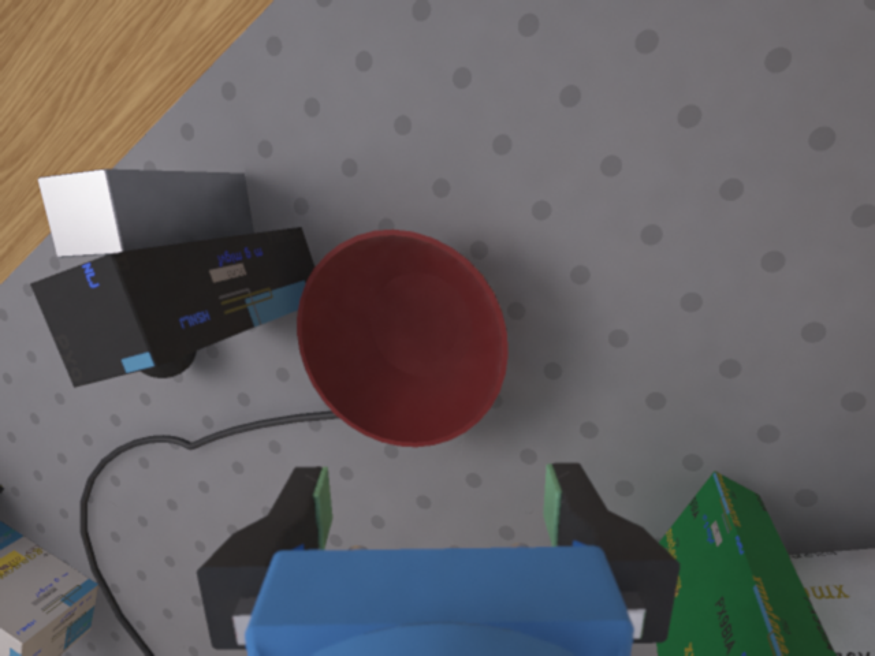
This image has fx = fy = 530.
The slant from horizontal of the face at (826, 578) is 78 deg.
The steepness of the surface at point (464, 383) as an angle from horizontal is 46 deg.
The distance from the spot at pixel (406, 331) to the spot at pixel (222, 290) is 4.5 inches.
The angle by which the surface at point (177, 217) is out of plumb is 0 deg.
